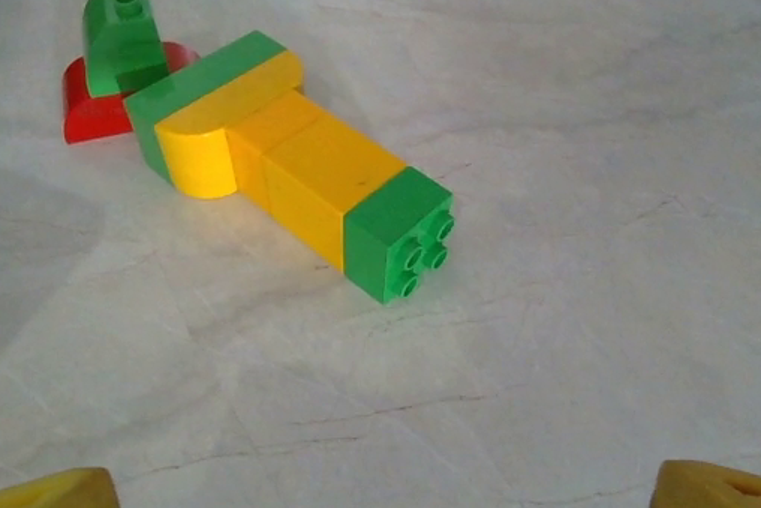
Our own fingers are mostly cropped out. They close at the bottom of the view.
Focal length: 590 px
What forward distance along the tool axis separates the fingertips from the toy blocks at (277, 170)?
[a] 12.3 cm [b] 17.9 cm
[a]
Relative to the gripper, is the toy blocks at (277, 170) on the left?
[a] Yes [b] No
[a]
